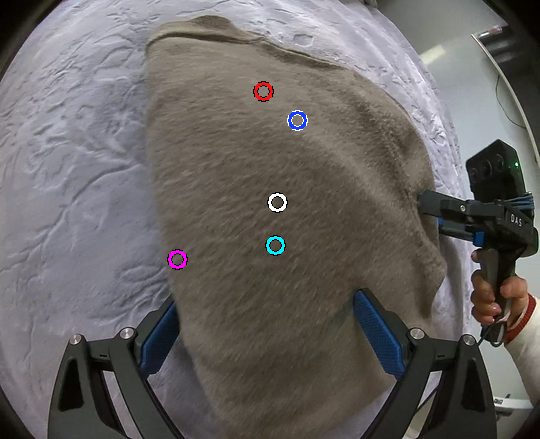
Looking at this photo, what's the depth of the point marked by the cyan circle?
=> approx. 79 mm
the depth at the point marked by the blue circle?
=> approx. 94 mm
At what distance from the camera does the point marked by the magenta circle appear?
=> approx. 71 mm
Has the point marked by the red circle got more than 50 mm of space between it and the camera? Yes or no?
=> yes
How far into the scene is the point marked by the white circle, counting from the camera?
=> approx. 81 mm
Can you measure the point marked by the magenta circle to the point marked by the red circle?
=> approx. 89 mm
